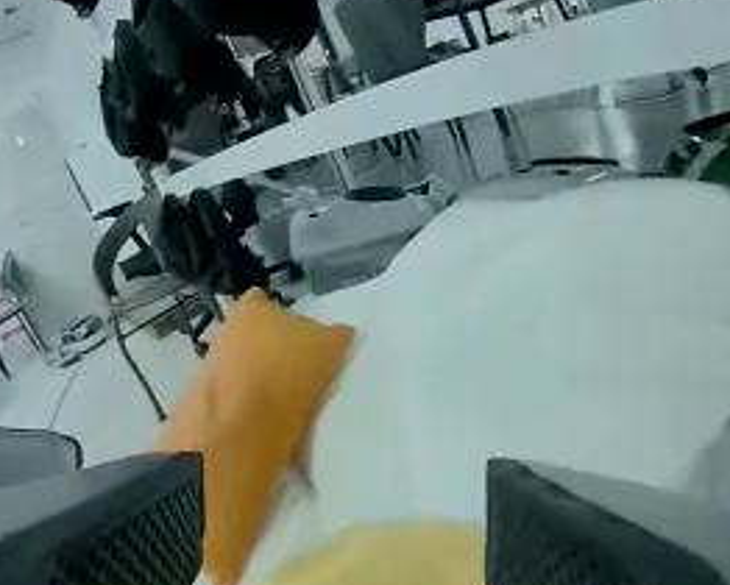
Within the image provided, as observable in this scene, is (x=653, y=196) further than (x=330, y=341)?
No

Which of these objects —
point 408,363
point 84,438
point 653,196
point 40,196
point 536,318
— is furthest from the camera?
point 40,196

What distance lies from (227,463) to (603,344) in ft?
1.391

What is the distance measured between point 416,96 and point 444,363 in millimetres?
289

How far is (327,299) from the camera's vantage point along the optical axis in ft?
2.170

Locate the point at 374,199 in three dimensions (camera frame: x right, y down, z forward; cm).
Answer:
(2.8, -25.6, 113.5)

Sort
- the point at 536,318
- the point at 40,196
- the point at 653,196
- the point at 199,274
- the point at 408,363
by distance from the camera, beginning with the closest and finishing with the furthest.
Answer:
the point at 653,196 → the point at 536,318 → the point at 408,363 → the point at 199,274 → the point at 40,196

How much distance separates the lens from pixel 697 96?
1336 millimetres

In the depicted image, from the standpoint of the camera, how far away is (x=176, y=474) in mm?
79

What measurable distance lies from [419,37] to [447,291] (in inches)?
57.60

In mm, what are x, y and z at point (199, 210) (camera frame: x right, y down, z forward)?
(-334, -164, 799)

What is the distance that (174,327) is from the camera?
6.786 feet

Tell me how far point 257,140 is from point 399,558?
1.901 ft

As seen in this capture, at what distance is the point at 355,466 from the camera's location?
50.7cm

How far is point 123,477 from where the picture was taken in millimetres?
68

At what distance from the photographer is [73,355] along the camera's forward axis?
7.767ft

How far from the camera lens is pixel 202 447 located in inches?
18.80

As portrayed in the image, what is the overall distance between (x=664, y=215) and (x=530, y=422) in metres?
0.223

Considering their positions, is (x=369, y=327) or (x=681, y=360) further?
(x=369, y=327)

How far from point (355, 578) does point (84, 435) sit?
58.89 inches

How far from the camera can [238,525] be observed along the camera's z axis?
469 mm

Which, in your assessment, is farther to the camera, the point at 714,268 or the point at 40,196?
the point at 40,196

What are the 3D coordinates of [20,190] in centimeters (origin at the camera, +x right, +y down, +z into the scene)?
(-290.8, -82.1, 285.6)
